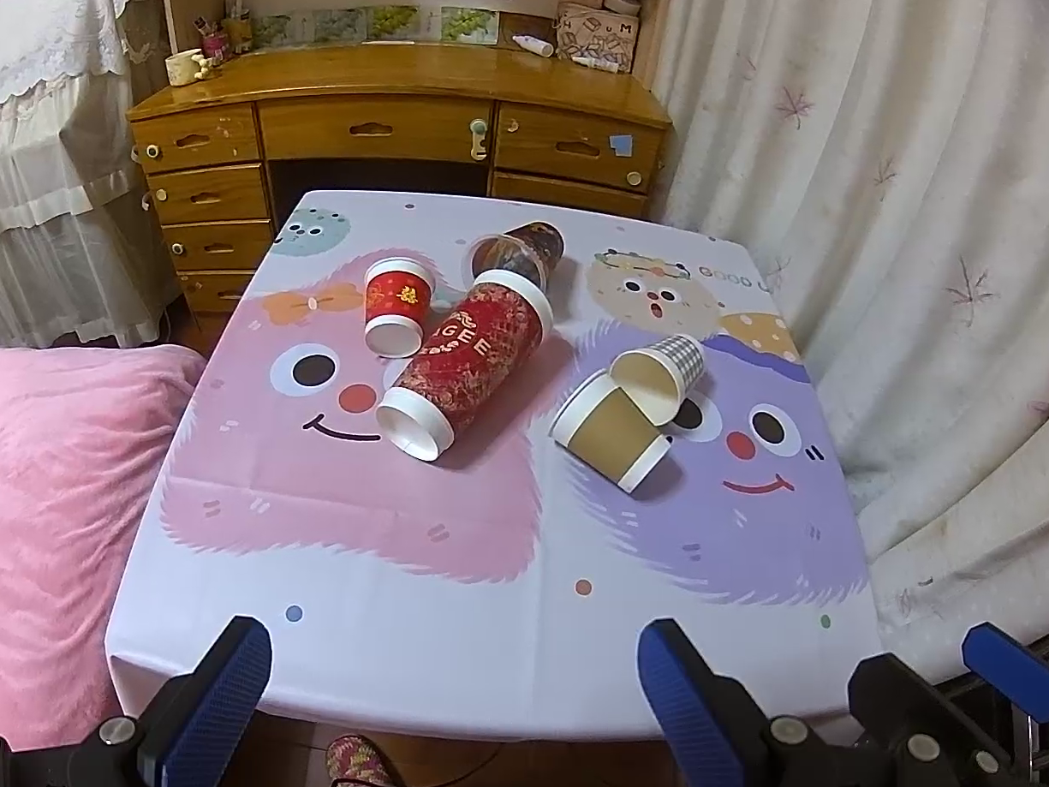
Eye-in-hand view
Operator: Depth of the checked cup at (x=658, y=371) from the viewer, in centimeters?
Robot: Approx. 43.4 centimeters.
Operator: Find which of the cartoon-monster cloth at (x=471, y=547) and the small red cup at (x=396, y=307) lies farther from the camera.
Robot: The small red cup.
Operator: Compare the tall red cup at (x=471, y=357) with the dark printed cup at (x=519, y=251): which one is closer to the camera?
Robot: The tall red cup.
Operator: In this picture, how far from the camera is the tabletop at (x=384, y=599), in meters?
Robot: Approx. 0.381 meters.
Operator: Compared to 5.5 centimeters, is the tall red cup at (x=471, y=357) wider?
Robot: Yes.
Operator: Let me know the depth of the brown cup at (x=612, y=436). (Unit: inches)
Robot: Approx. 16.0 inches.
